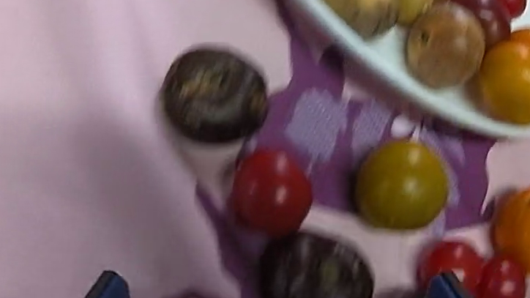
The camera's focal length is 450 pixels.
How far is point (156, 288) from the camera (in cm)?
15.8
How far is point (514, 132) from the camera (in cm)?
19.7
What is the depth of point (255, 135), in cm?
19.0
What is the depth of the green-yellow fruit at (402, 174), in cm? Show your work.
Actual size: about 3.8 cm
Opposite edges: (402, 138), (402, 231)
Size in the image = 231 - 138 = 93 px
Distance = focal length * actual size / size in the image = 450 * 3.8 / 93 = 18.4 cm
